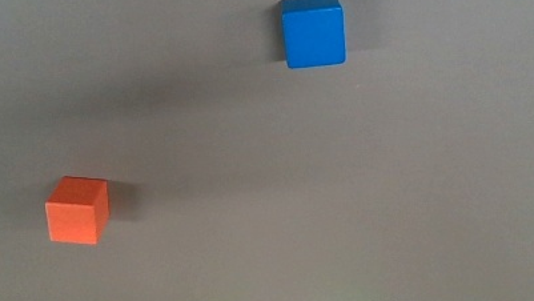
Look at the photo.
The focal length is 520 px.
Suppose the robot picks up the small orange-red matte cube at <77, 207>, then the blue block at <313, 17>. Which way does its hand move between the picks, right or left? -> right
Which side of the image has the small orange-red matte cube at <77, 207> in it, left or right? -> left
Viewing this photo on a small screen that starts at the top and scrolls down, which of the small orange-red matte cube at <77, 207> or the blue block at <313, 17> comes into view last? -> the small orange-red matte cube
